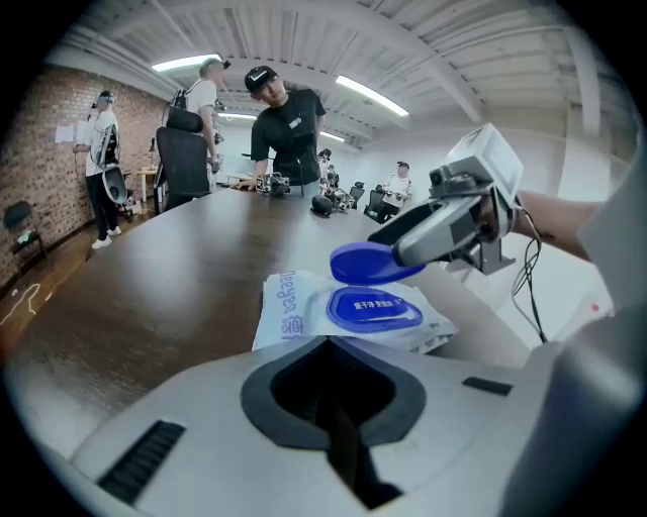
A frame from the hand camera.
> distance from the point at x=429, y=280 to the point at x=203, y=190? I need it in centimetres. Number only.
144.0
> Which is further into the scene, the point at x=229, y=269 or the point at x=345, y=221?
point at x=345, y=221
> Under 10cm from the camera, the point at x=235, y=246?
No.
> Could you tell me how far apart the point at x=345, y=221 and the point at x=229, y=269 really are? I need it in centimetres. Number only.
47.8
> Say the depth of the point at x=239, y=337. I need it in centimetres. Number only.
11.0
